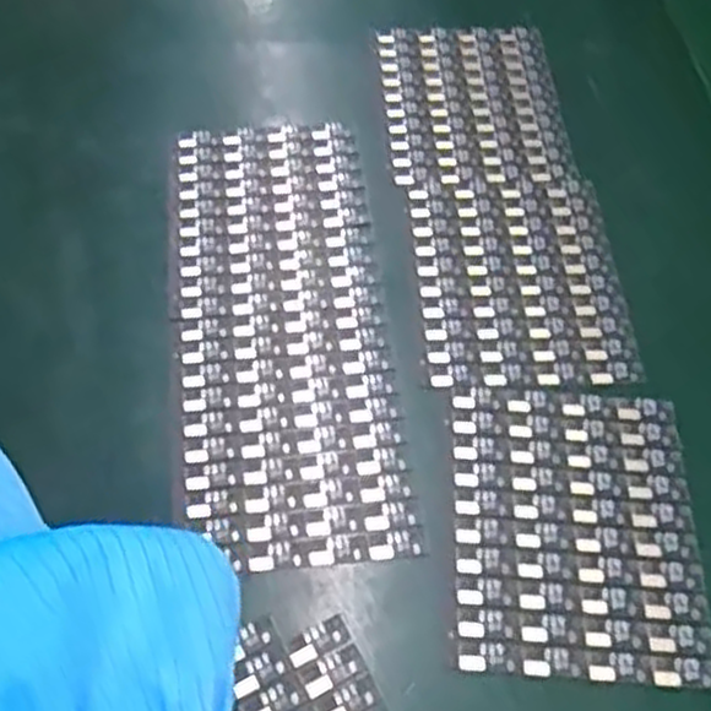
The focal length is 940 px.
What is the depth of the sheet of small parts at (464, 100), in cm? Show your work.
Edge pixels: (385, 109), (560, 110)
True size ≈ 8.2 cm
Apparent size = √((560 - 385)² + (110 - 109)²) = 175 px
Distance from the camera = focal length · true size / apparent size = 940 · 8.2 / 175 = 44.0 cm
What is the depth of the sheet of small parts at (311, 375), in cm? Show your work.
Edge pixels: (266, 125), (308, 569)
True size ≈ 17.5 cm
Apparent size = √((308 - 266)² + (569 - 125)²) = 446 px
Distance from the camera = focal length · true size / apparent size = 940 · 17.5 / 446 = 36.9 cm
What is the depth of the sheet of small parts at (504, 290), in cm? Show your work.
Edge pixels: (417, 288), (621, 288)
True size ≈ 8.2 cm
Apparent size = 621 - 417 = 204 px
Distance from the camera = focal length · true size / apparent size = 940 · 8.2 / 204 = 37.8 cm
